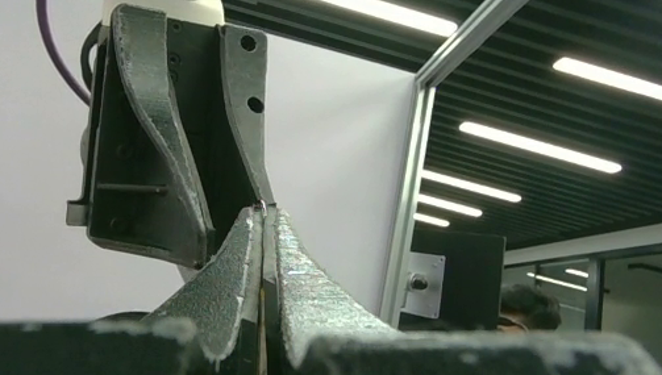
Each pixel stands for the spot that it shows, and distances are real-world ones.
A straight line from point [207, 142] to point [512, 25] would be two hundred eighty-one centimetres long.
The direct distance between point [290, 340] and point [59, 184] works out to eighty-nine centimetres.
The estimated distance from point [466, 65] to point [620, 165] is one hundred fifty-two centimetres.
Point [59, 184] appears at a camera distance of eighty-six centimetres.
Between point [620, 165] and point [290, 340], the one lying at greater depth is point [620, 165].
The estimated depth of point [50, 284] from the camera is eighty-two centimetres.
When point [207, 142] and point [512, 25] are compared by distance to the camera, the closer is point [207, 142].
